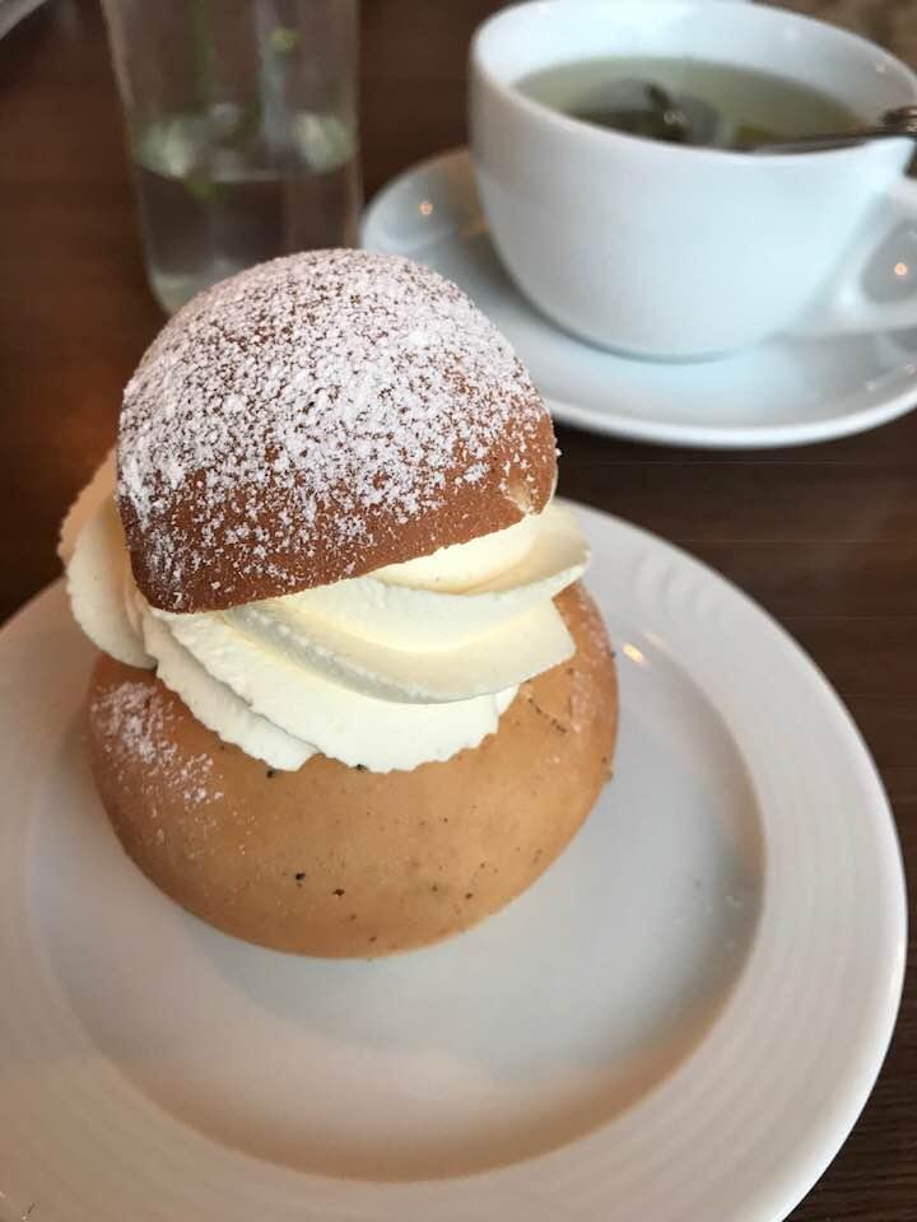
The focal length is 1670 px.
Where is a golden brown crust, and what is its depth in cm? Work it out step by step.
Location: (357, 819)
Opposite edges: (120, 838), (601, 784)
Span in the image = sqrt((601 - 120)^2 + (838 - 784)^2) = 484 px
True span: about 8.2 cm
Distance from the camera = focal length * true span / span in the image = 1670 * 8.2 / 484 = 28.3 cm
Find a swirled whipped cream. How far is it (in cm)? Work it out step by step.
Location: (343, 643)
Opposite edges: (87, 635), (572, 647)
Span in the image = sqrt((572 - 87)^2 + (647 - 635)^2) = 485 px
True span: about 8.1 cm
Distance from the camera = focal length * true span / span in the image = 1670 * 8.1 / 485 = 27.9 cm
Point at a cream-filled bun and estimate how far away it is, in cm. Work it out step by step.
Location: (336, 612)
Opposite edges: (306, 256), (367, 948)
Span in the image = sqrt((367 - 306)^2 + (948 - 256)^2) = 695 px
True span: about 11.6 cm
Distance from the camera = focal length * true span / span in the image = 1670 * 11.6 / 695 = 27.9 cm
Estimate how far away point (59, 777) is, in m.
0.312
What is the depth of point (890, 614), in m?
0.359
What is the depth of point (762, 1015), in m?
0.273
